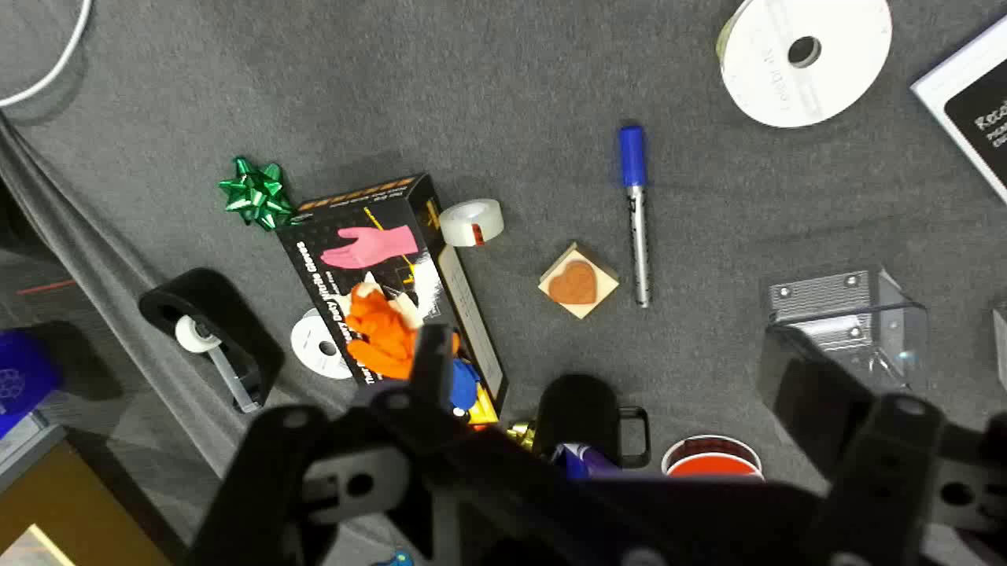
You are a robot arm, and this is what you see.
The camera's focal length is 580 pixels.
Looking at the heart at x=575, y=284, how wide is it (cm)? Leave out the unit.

4.2

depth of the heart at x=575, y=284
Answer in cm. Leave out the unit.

51.7

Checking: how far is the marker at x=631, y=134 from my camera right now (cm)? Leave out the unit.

44.1

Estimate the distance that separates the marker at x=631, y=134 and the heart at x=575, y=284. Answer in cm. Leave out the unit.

14.1

